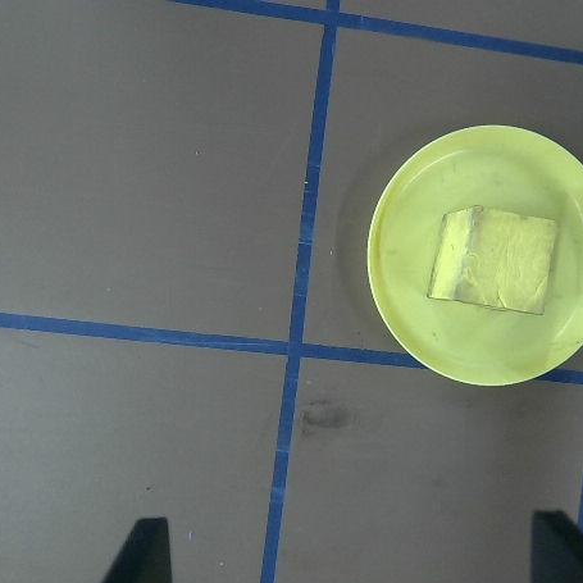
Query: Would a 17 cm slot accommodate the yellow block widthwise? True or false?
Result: true
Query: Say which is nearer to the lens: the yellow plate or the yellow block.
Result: the yellow block
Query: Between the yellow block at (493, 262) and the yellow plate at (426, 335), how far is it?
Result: 8.1 cm
